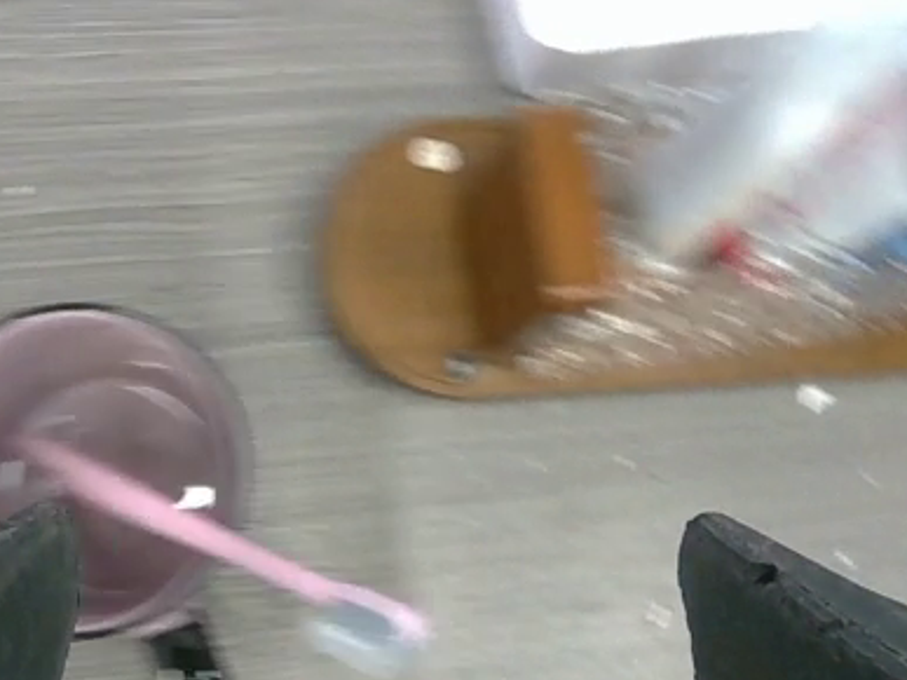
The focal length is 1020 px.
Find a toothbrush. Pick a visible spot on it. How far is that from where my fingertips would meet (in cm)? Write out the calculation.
Where the fingertips would meet: pixel (376, 534), depth ≈ 14.9 cm
Toothbrush: pixel (369, 629), depth ≈ 35.6 cm
Forward = object depth − fingertip depth = 35.6 − 14.9 = 20.7 cm
Right of the fingertips ≈ -0.6 cm
Down from the fingertips ≈ 5.8 cm
Straight-line distance = √(forward² + right² + down²) = √(20.7² + (-0.6)² + 5.8²) = 21.5 cm
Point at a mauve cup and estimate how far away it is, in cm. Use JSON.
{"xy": [80, 376], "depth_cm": 29.0}
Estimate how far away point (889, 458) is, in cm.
39.5
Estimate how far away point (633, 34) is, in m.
0.359
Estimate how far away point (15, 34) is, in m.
0.368
